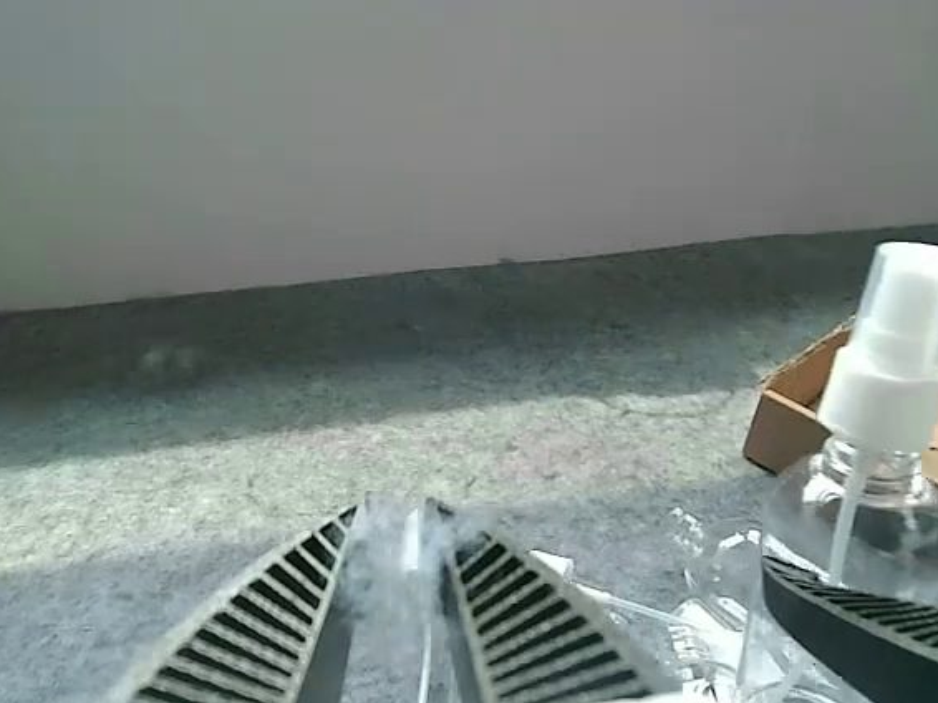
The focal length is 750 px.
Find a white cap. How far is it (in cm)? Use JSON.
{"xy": [884, 398], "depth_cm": 15.9}
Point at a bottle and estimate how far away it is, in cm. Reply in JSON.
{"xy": [854, 514], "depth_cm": 17.2}
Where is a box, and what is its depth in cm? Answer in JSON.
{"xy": [788, 431], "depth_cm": 35.8}
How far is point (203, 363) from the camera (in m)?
0.436
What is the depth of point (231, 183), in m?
0.461
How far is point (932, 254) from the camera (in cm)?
15.2
